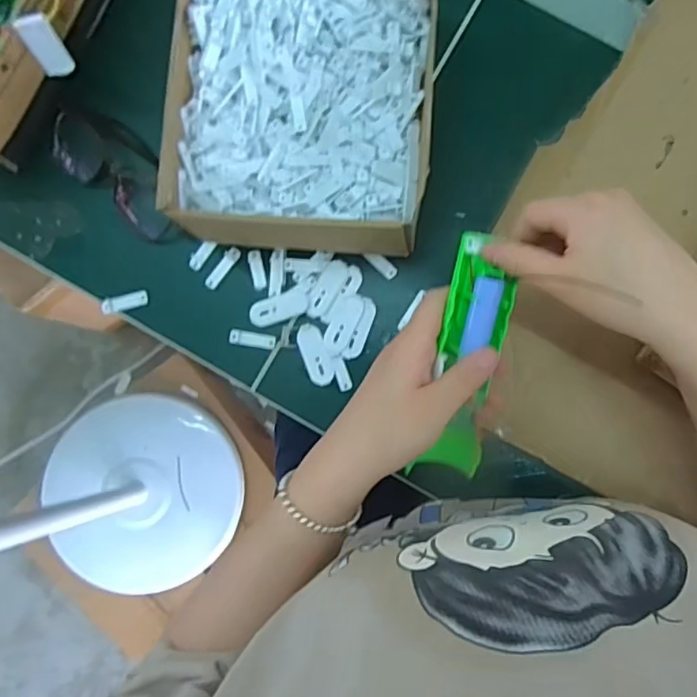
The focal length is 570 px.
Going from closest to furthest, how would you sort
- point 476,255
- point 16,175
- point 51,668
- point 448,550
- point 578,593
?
point 578,593 → point 448,550 → point 476,255 → point 16,175 → point 51,668

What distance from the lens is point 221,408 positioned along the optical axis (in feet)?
3.88

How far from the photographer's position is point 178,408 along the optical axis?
116.1 cm

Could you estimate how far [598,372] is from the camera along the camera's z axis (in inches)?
16.87

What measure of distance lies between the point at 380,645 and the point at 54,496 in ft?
3.50

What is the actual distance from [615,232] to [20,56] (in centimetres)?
43.8

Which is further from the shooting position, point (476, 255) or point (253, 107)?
point (253, 107)

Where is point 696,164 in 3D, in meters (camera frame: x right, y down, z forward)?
(0.281, -0.149, 0.424)

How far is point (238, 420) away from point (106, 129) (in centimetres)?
75.0

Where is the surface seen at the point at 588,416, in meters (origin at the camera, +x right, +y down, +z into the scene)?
(0.194, 0.054, 0.431)

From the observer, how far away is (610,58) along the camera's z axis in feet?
1.47

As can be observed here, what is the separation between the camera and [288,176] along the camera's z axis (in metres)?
0.45

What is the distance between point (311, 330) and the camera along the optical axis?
475 mm

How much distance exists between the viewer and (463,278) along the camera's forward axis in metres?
0.35

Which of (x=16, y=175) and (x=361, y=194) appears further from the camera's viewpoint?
(x=16, y=175)

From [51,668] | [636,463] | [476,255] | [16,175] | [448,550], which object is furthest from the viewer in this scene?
[51,668]

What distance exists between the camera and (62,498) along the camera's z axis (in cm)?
114.2

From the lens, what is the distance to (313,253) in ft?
1.57

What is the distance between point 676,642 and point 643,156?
37.2 cm

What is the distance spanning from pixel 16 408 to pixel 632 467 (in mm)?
1286

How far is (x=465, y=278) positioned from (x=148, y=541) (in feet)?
3.12

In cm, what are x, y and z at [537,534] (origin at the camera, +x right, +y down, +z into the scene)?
(10.4, 10.1, 29.4)

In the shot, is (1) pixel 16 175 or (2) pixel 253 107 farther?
(1) pixel 16 175
